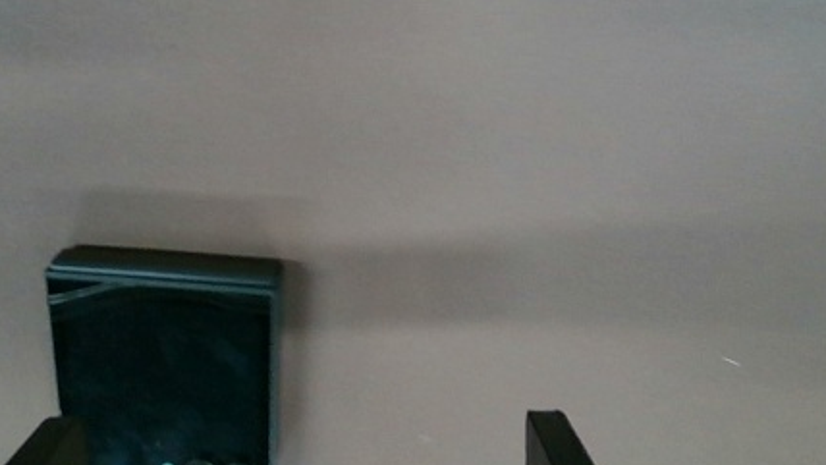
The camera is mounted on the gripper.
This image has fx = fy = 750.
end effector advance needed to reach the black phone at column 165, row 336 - 6.0cm
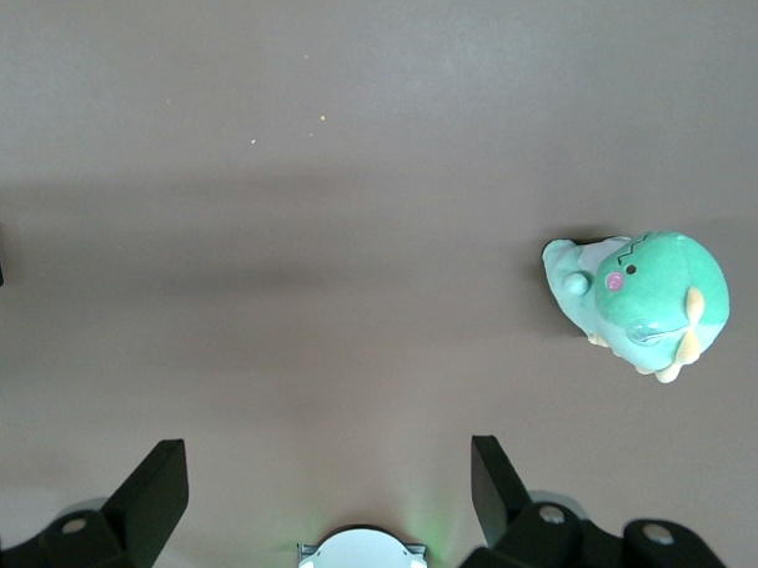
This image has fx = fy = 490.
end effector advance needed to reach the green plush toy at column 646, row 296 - 23.4cm
